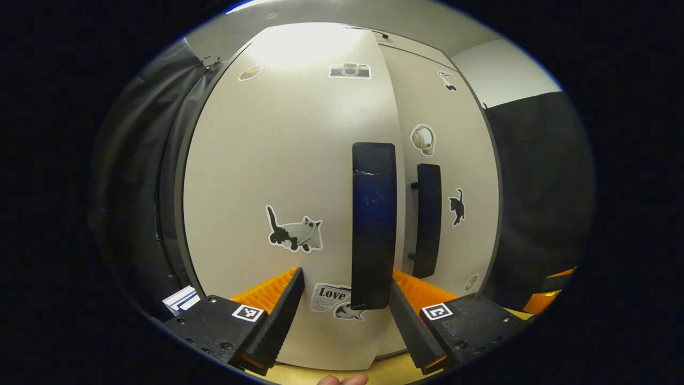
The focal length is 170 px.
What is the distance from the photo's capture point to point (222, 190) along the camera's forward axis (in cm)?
14.4

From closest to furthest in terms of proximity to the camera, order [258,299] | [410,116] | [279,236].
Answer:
[258,299] → [279,236] → [410,116]

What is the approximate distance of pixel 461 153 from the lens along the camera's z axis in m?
0.195

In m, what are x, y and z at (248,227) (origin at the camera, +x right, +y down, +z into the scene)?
(-0.088, 0.035, 0.142)

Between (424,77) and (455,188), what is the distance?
9.16 inches

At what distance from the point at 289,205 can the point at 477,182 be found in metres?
0.253

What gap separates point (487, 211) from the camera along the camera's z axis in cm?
18.8

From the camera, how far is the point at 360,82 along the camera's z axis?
15.4 centimetres

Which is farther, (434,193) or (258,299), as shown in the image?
(434,193)

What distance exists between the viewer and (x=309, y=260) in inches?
5.53

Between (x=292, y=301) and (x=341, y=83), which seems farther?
(x=341, y=83)

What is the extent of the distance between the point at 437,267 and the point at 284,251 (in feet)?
0.618

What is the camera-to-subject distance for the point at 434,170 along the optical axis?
163 mm

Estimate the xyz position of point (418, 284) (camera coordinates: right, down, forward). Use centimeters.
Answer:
(5.7, 7.5, 10.1)

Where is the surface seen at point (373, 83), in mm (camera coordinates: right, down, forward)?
(37, -144, 154)

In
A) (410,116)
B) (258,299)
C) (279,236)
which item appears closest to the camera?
(258,299)

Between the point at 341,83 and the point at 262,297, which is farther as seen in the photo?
the point at 341,83

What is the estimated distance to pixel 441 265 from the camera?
0.587 ft

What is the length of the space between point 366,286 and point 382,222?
2.22 inches

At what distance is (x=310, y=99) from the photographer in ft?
0.499

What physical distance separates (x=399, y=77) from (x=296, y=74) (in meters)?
0.165

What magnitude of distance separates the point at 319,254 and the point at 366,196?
0.073 meters

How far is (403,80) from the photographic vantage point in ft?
0.670
